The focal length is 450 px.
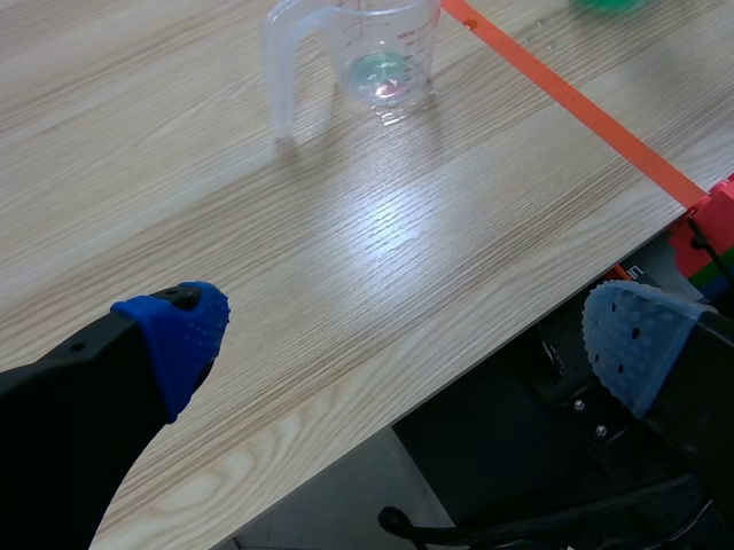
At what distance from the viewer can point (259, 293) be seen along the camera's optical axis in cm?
28.5

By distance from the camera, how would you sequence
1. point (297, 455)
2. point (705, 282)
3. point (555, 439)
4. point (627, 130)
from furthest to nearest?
1. point (555, 439)
2. point (627, 130)
3. point (705, 282)
4. point (297, 455)

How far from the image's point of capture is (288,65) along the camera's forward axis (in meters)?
0.294

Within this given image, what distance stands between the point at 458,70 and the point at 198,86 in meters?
0.210

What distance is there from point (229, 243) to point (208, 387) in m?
0.097

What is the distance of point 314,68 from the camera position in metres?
0.367

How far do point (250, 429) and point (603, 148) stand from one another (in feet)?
0.981

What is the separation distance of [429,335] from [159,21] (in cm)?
37.7

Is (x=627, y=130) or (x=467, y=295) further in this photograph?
(x=627, y=130)

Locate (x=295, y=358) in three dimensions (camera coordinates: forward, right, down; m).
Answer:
(0.266, -0.044, 0.044)

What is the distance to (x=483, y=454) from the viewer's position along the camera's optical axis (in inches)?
17.77

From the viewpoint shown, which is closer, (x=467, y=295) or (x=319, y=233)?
(x=467, y=295)

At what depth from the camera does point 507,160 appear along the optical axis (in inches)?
12.46

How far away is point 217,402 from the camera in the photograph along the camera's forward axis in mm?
258

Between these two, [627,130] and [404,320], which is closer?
[404,320]

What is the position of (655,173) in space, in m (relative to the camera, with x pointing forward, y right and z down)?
(0.305, 0.194, -0.075)

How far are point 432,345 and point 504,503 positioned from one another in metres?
0.261

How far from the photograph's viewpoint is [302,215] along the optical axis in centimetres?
30.7

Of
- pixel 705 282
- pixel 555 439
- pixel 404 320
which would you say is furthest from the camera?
pixel 555 439

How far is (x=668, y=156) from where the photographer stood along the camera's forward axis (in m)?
0.310

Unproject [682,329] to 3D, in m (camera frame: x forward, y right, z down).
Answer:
(0.080, 0.056, 0.008)

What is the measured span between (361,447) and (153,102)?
1.029 feet

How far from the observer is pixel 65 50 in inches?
15.56
